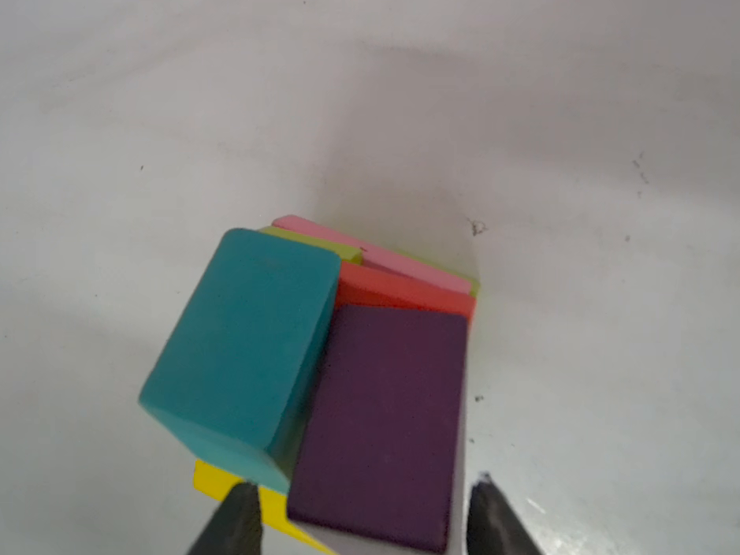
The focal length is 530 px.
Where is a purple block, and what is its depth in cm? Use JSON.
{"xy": [375, 470], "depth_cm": 9.6}
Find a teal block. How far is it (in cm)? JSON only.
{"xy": [233, 371], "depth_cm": 10.6}
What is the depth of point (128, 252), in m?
0.214
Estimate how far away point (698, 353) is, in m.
0.152
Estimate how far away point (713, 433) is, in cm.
15.3
